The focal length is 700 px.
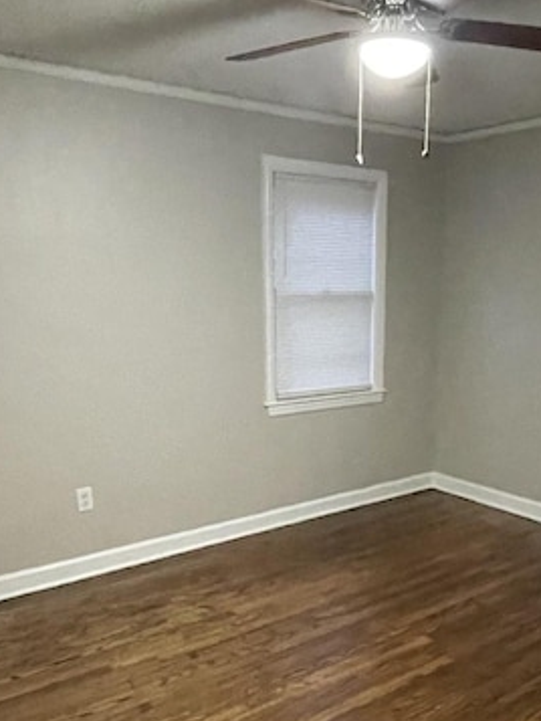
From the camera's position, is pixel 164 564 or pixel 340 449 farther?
pixel 340 449

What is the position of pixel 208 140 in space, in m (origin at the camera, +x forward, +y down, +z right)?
(3.94, -1.11, -0.30)

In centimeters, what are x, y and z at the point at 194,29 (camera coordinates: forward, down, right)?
(298, -125, -27)

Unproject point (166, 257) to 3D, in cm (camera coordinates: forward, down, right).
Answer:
(385, -50, -52)

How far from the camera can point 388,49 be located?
2.32 m

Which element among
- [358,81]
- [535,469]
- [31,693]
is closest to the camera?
[31,693]

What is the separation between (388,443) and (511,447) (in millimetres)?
835

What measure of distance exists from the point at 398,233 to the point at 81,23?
2.37 m

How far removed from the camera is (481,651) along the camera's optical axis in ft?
9.14

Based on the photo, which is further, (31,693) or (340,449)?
(340,449)

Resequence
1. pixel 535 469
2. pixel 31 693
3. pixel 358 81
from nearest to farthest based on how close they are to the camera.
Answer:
pixel 31 693 → pixel 358 81 → pixel 535 469

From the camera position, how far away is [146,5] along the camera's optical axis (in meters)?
2.75

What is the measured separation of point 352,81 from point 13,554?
2862 mm

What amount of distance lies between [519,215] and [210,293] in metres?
1.99

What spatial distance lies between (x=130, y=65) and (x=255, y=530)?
8.38 feet

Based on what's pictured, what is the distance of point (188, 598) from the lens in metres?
3.38

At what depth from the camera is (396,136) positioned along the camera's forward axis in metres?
4.64

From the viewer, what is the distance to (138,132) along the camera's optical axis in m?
3.75

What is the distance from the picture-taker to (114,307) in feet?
12.2

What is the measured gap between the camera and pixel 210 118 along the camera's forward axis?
12.9 feet

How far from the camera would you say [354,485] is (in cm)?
469

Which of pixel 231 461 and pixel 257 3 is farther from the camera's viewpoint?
pixel 231 461

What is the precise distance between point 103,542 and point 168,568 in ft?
1.22
